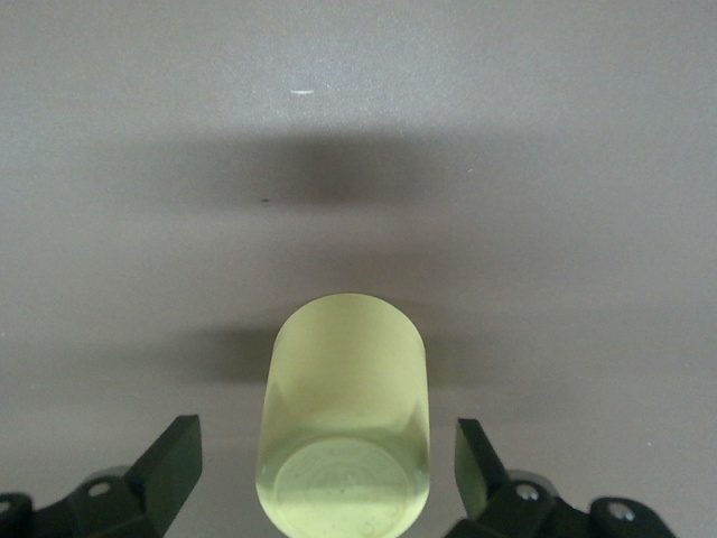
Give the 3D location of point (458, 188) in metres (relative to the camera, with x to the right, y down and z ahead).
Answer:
(0.043, -0.036, 0.193)

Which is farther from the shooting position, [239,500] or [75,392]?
[239,500]

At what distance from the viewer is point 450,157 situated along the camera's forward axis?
0.619ft

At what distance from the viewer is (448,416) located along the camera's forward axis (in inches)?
8.90

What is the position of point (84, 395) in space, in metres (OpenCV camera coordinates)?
(-0.142, 0.064, 0.220)

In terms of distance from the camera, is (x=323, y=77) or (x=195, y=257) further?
(x=195, y=257)

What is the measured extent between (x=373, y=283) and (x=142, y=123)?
122 millimetres

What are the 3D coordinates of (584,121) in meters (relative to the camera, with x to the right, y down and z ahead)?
(0.096, -0.064, 0.185)

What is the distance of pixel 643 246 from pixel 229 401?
216mm

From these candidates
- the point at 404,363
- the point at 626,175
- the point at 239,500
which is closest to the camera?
the point at 404,363

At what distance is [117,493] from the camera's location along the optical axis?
0.343 feet

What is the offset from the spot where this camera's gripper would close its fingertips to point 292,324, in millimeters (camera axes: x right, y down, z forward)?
(-20, -36, 31)

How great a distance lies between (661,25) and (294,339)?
0.197 meters

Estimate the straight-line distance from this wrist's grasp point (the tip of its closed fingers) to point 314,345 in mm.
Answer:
32

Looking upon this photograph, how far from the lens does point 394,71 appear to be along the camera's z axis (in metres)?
0.178

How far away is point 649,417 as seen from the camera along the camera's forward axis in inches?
8.94

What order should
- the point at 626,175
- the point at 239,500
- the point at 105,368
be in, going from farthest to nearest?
the point at 239,500 → the point at 105,368 → the point at 626,175

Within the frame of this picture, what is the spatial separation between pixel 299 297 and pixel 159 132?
94 mm

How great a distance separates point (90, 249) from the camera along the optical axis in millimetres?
199

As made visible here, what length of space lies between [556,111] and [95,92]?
0.194 metres

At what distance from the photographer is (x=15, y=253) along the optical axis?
7.82 inches

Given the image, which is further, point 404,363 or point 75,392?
point 75,392

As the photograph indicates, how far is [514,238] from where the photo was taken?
0.199 meters

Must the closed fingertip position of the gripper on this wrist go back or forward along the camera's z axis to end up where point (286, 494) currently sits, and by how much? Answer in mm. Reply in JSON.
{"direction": "back", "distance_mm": 32}

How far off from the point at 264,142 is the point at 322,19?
0.054 meters

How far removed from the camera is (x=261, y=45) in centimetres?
17.5

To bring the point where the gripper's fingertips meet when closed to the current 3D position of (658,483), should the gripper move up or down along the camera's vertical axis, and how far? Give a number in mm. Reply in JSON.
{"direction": "down", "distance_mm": 59}
